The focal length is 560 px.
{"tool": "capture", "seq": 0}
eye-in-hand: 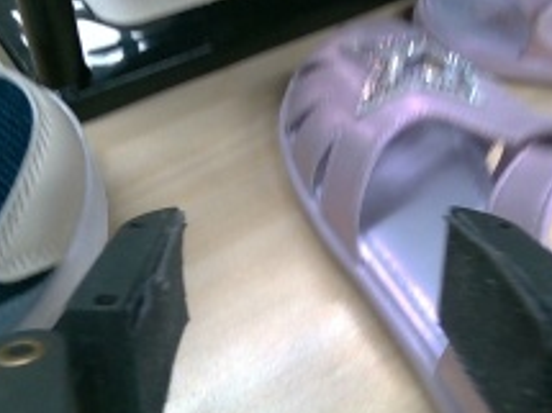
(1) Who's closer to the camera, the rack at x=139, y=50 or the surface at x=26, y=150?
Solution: The surface at x=26, y=150.
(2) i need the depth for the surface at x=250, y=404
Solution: ~5.8 inches.
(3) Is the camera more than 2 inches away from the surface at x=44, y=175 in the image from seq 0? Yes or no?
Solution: Yes.
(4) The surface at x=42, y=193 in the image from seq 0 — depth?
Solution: ~5.1 inches.
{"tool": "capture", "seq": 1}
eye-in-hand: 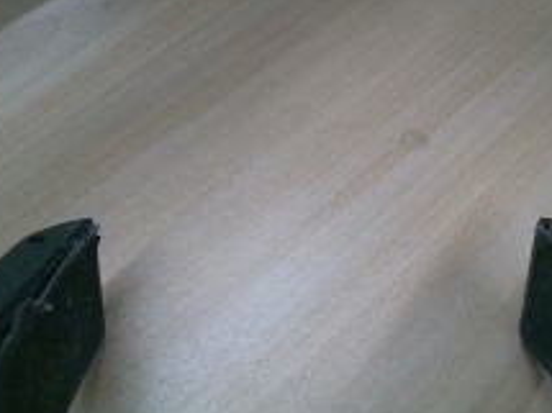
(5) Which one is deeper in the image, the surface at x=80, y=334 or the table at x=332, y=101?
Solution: The table at x=332, y=101.
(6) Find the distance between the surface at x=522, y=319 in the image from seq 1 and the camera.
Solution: ~4.0 inches.
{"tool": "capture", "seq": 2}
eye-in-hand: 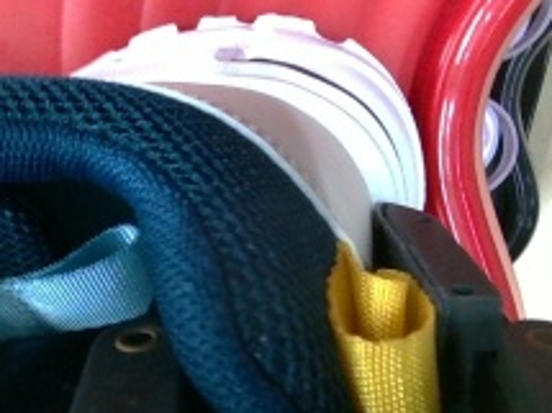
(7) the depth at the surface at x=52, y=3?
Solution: ~5.1 inches.
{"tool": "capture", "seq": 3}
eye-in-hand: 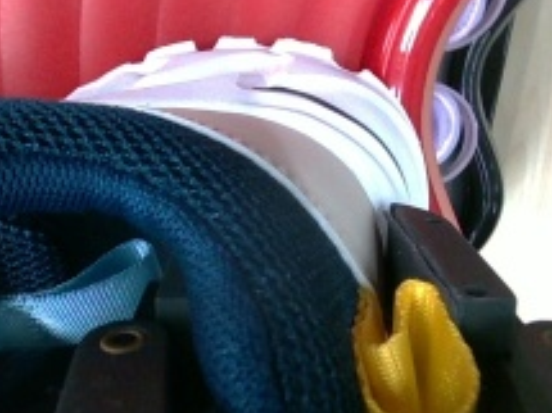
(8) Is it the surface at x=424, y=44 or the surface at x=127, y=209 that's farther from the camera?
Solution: The surface at x=424, y=44.
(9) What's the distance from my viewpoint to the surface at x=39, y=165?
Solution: ~2.9 inches.
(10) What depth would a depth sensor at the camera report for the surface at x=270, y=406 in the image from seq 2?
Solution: ~2.7 inches.
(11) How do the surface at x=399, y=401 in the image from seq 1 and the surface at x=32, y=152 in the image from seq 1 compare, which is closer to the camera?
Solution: The surface at x=399, y=401 in the image from seq 1.
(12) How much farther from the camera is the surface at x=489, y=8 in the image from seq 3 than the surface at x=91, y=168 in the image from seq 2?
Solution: 9.2 inches.
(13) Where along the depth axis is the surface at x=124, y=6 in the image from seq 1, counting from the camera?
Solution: ~5.6 inches.
